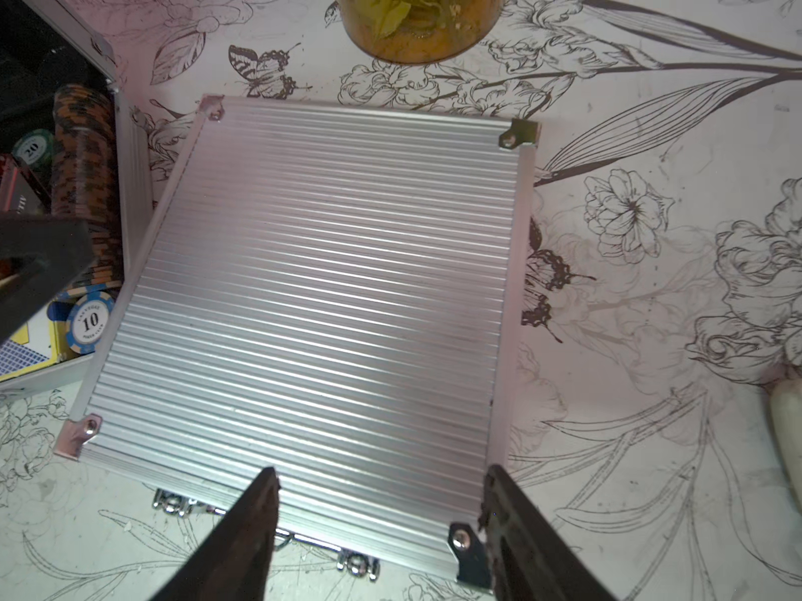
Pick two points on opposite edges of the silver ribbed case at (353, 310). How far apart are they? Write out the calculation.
True size ~ 21.4 cm
Endpoints: (144, 242), (515, 364)
Size in the image = sqrt((515 - 144)**2 + (364 - 242)**2) = 391 px
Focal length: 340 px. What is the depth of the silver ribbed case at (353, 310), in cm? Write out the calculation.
Distance from the camera = focal length * true size / size in the image = 340 * 21.4 / 391 = 18.6 cm
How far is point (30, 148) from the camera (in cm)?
27.4
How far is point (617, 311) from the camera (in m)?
0.214
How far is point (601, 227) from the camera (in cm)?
22.8
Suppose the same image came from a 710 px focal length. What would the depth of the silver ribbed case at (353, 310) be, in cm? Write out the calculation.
Distance from the camera = focal length * true size / size in the image = 710 * 21.4 / 391 = 38.9 cm
